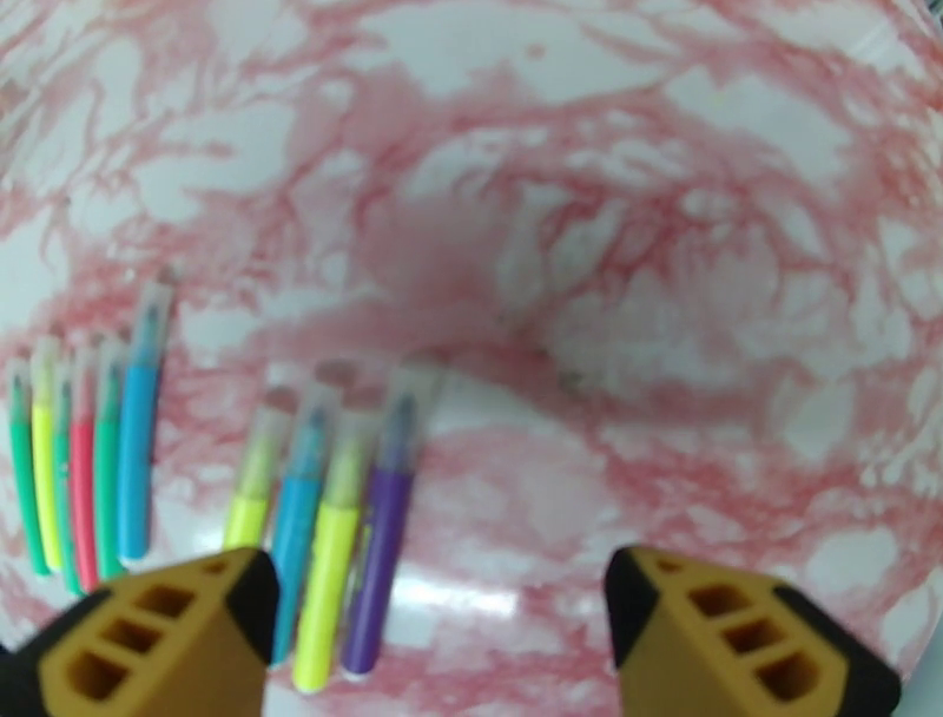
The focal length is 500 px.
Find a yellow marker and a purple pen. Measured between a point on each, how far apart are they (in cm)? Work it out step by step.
Yellow marker: at (246, 519), depth: about 17.1 cm
Purple pen: at (410, 392), depth: about 17.8 cm
Offset in the image plane: about 8.2 cm
Depth offset = 17.8 - 17.1 = 0.7 cm
Straight-line distance = sqrt(offset in the image plane^2 + depth offset^2) = sqrt(8.2^2 + 0.7^2) = 8.2 cm
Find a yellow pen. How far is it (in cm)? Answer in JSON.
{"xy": [338, 513], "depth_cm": 16.8}
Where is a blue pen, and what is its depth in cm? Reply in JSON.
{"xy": [139, 401], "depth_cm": 17.6}
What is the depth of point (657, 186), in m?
0.173
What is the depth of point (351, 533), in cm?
16.9
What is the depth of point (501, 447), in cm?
17.5
